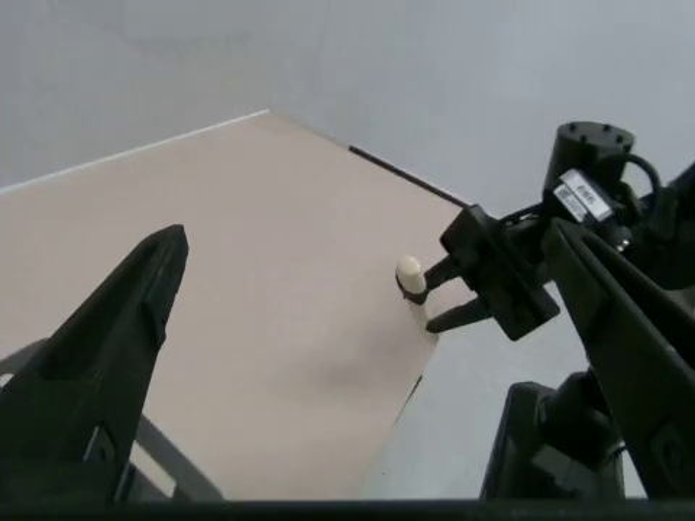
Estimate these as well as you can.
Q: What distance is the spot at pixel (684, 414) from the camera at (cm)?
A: 8.0
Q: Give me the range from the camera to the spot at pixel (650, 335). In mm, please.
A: 88
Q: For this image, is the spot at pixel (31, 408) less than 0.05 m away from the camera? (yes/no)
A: no
